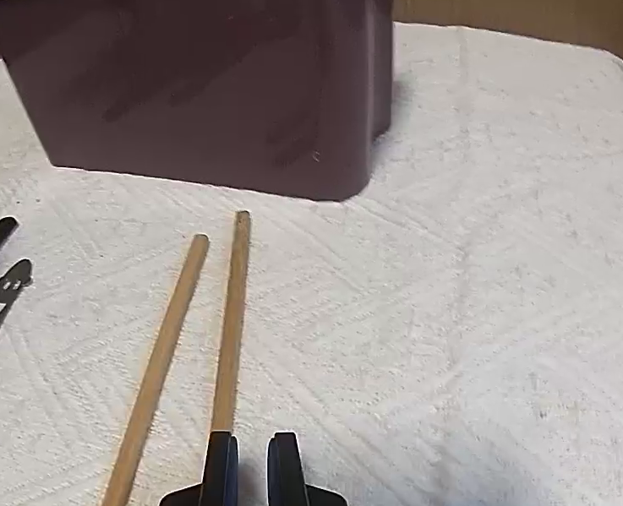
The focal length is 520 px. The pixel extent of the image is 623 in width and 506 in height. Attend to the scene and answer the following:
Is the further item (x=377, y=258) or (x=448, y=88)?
(x=448, y=88)

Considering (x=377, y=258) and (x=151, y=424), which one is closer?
(x=151, y=424)

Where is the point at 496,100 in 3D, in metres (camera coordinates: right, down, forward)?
(0.106, -0.088, 0.275)

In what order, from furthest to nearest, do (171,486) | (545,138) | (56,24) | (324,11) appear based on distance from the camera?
(545,138)
(56,24)
(324,11)
(171,486)

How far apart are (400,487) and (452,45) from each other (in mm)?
302

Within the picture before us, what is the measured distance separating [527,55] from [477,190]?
0.571 ft

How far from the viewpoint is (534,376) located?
0.151 m

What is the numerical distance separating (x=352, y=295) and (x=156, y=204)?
0.331 ft

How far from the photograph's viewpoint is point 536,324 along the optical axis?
0.542 ft

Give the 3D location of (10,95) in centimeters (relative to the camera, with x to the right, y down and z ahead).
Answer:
(-23.1, -13.1, 34.8)

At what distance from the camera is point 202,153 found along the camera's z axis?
21.9 cm

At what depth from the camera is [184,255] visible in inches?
7.87

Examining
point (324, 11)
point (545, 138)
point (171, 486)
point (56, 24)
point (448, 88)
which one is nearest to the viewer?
point (171, 486)

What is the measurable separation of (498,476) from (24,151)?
0.297 meters

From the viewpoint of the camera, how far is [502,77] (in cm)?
29.8

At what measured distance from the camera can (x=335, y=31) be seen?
0.165m

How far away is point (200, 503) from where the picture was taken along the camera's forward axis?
0.088 meters

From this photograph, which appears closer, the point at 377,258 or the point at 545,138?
the point at 377,258

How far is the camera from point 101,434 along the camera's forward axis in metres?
0.145

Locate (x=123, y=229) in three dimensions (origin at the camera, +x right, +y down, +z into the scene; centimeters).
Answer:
(-8.1, -1.1, 21.5)

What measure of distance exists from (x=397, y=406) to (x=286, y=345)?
1.64 inches

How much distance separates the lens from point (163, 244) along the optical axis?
0.677ft

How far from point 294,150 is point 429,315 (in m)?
0.083
